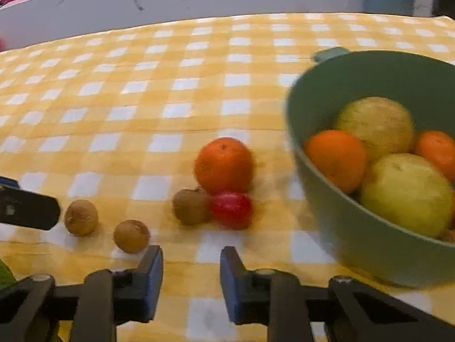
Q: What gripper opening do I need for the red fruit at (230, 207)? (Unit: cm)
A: around 2.9 centimetres
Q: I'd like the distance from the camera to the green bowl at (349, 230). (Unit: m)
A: around 0.165 metres
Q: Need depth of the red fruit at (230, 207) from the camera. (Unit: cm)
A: around 23.7 centimetres
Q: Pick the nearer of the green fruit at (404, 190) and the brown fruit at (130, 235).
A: the green fruit
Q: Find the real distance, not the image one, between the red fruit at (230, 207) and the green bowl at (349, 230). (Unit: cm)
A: around 9.0 centimetres
